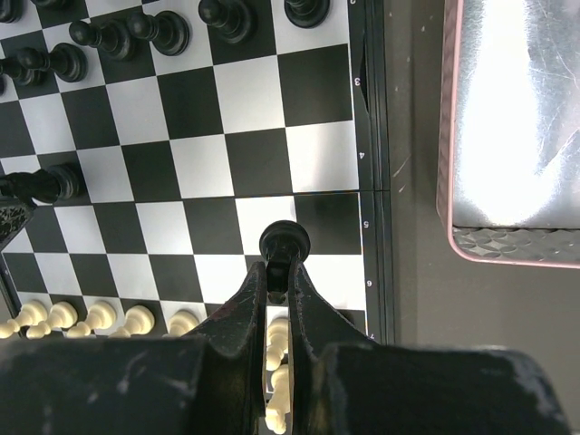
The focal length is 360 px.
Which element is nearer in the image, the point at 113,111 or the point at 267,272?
the point at 267,272

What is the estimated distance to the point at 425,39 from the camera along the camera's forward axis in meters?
0.174

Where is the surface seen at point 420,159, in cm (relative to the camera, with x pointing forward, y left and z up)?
(19.2, -7.1, 3.3)

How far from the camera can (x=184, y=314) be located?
0.799 ft

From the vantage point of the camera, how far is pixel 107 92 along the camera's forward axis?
0.208 meters

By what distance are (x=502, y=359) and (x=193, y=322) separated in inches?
9.16

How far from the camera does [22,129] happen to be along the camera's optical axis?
23.5 cm

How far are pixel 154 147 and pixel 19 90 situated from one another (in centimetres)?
10.3

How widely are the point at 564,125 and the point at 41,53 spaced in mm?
266

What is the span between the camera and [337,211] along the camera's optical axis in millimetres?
193

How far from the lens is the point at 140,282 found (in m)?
0.249

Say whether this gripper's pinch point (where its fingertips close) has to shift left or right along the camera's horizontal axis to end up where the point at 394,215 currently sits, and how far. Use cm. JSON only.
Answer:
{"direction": "right", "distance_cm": 6.4}

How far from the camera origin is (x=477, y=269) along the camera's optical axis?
0.201 meters

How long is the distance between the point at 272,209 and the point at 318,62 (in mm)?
81

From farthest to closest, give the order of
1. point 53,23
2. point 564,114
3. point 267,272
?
point 53,23 > point 564,114 > point 267,272

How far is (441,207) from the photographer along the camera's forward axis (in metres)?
0.174

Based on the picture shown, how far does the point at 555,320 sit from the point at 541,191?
0.077m

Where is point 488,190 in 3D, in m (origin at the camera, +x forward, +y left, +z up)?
(0.185, -0.104, 0.016)

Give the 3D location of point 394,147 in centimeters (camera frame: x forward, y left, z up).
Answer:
(19.3, -5.7, 4.0)

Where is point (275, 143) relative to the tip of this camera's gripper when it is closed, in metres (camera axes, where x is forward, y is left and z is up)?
(0.041, 0.004, 0.061)

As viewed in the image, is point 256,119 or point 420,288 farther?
point 420,288

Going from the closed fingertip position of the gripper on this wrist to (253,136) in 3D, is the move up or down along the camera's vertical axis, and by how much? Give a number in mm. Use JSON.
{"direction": "up", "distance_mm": 66}

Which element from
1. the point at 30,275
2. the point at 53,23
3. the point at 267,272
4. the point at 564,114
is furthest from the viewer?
the point at 30,275

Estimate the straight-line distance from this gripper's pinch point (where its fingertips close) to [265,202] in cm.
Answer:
6.2

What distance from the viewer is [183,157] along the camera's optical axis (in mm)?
208

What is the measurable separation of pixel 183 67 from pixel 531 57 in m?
0.172
